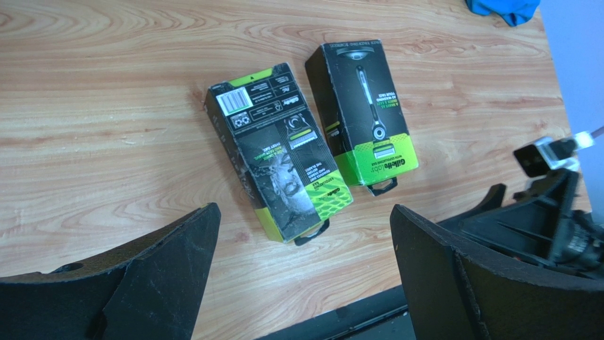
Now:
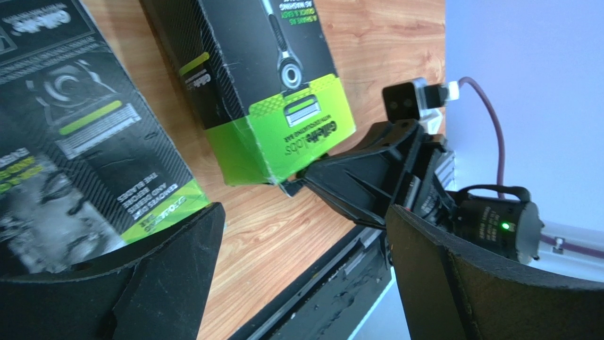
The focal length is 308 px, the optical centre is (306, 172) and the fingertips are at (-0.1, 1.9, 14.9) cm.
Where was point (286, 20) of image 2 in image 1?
[379, 106]
